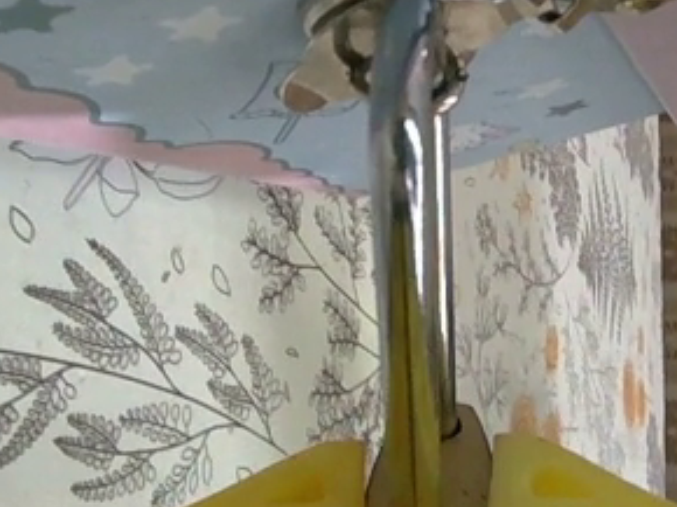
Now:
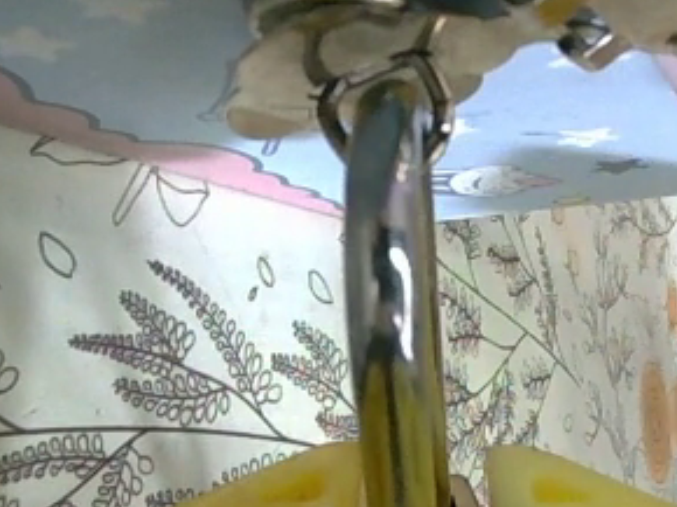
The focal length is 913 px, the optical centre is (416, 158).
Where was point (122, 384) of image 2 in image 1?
[58, 327]
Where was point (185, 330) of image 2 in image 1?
[110, 295]
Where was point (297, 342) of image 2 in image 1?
[197, 320]
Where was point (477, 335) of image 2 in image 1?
[354, 341]
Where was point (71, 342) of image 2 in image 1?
[25, 289]
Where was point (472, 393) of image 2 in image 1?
[346, 390]
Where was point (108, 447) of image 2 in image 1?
[44, 372]
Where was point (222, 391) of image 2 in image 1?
[134, 347]
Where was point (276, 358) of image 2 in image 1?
[179, 329]
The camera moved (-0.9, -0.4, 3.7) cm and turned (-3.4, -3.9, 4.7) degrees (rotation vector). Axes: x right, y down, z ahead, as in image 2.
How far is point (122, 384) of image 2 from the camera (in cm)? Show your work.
Same point in image 1: (58, 327)
Lens distortion: small
Without the rotation = (58, 327) rotated by (3.4, 3.9, -4.7) degrees = (143, 294)
Parallax in y = 294 − 384 = -90 px
Pixels from centre = 294 − 158 = 136 px
Depth = (focal length × move down − pixels from centre × move ahead) / parallax = (913 × (-0.4) − 136 × 3.7) / (-90) = (-365.2 − 503.2) / (-90) = -868.4 / (-90) = 9.6 cm
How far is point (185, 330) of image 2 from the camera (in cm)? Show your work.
Same point in image 1: (110, 295)
Lens distortion: small
Without the rotation = (110, 295) rotated by (3.4, 3.9, -4.7) degrees = (189, 259)
Parallax in y = 259 − 330 = -71 px
Pixels from centre = 259 − 158 = 101 px
Depth = (focal length × move down − pixels from centre × move ahead) / parallax = (913 × (-0.4) − 101 × 3.7) / (-71) = (-365.2 − 373.7) / (-71) = -738.9 / (-71) = 10.4 cm
